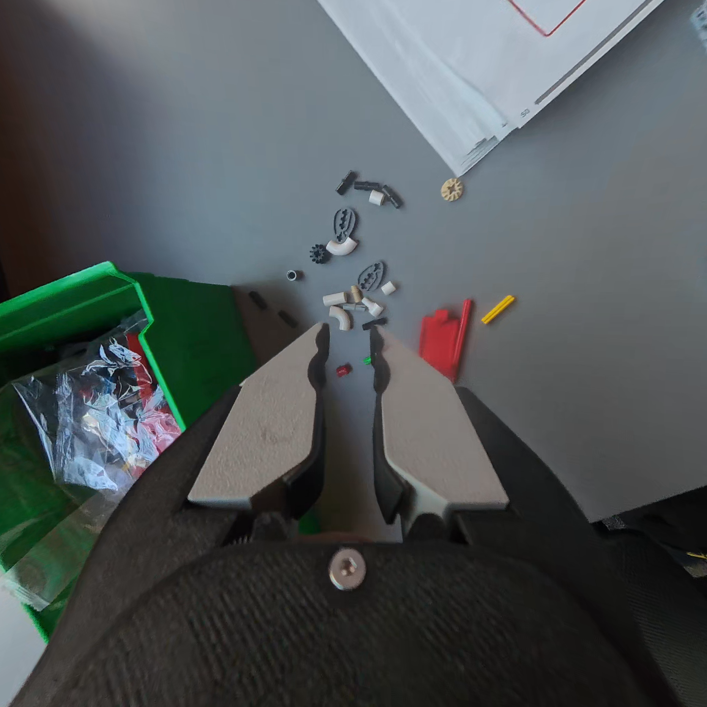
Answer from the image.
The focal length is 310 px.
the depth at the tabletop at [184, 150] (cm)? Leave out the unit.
22.2

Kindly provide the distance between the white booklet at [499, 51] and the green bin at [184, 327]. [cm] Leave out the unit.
22.6

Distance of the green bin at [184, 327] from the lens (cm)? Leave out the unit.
17.4

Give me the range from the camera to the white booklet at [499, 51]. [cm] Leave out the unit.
16.3

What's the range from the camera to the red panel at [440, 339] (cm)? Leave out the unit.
21.3

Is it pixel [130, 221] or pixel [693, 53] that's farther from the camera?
pixel [130, 221]

